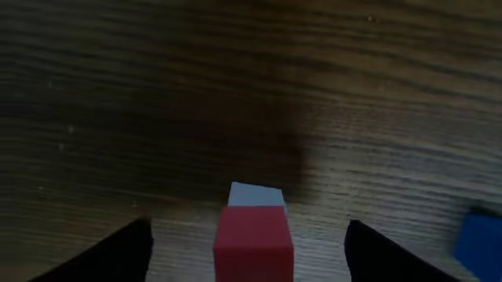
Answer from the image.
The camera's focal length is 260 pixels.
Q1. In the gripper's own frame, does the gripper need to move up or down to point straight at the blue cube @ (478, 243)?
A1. Down.

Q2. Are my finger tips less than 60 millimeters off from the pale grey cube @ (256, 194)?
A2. Yes.

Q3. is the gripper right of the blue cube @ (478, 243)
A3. No.

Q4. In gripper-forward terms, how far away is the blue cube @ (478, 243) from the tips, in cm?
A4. 2.5 centimeters.

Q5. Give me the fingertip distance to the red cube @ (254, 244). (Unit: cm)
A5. 1.7 centimeters.

